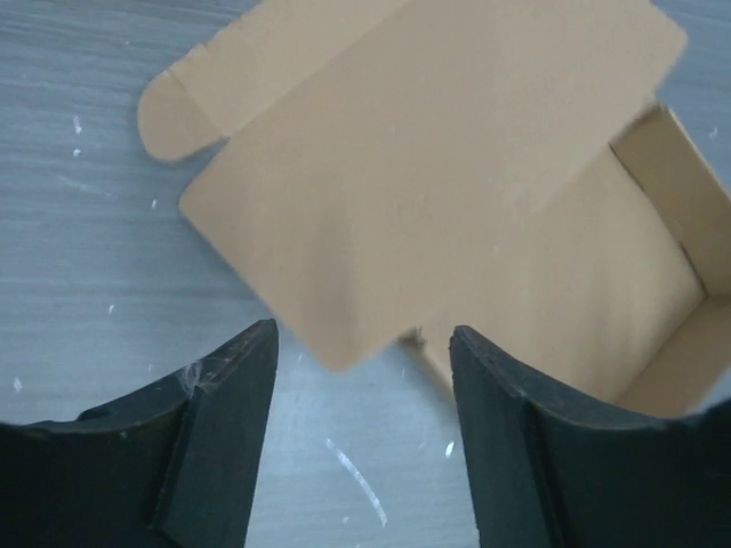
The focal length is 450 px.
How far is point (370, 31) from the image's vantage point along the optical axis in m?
0.330

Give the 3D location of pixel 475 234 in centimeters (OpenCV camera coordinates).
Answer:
(6.9, -2.6, 28.3)

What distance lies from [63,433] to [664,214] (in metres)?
0.458

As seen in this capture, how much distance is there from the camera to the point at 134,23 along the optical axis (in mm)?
290

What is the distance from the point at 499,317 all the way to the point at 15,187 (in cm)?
34.2

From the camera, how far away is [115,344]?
285 millimetres

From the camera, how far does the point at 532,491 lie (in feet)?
0.242

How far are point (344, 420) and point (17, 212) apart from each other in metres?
0.249

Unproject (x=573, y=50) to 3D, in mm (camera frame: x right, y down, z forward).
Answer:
(148, -161, 316)

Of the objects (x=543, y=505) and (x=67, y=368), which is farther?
(x=67, y=368)

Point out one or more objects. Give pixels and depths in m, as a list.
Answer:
- lid (434, 160): 0.299 m
- tray (640, 309): 0.386 m

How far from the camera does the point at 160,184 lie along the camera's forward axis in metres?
0.293

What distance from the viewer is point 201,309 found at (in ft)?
0.978

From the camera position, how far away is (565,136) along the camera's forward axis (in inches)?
11.81

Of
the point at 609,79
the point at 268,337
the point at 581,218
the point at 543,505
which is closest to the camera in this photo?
the point at 543,505

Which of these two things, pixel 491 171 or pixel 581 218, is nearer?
pixel 491 171

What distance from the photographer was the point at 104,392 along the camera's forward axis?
11.14 inches

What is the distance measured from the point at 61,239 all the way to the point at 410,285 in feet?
0.724
